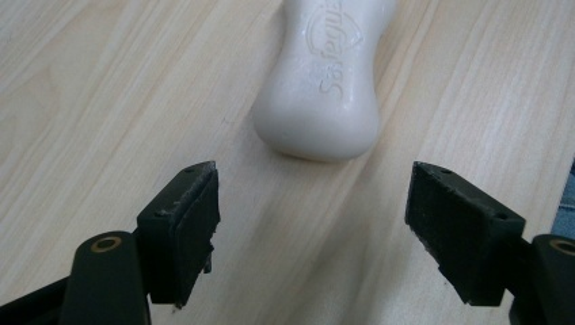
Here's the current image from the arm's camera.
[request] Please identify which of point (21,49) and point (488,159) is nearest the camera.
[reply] Point (488,159)
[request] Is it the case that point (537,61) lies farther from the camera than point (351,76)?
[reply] Yes
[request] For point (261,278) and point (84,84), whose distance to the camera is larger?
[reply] Point (84,84)
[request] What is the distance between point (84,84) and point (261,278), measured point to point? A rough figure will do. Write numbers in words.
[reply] Fourteen centimetres
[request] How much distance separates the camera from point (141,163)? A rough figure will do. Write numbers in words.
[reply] Fourteen centimetres
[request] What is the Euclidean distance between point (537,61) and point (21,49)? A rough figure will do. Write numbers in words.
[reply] Twenty-seven centimetres
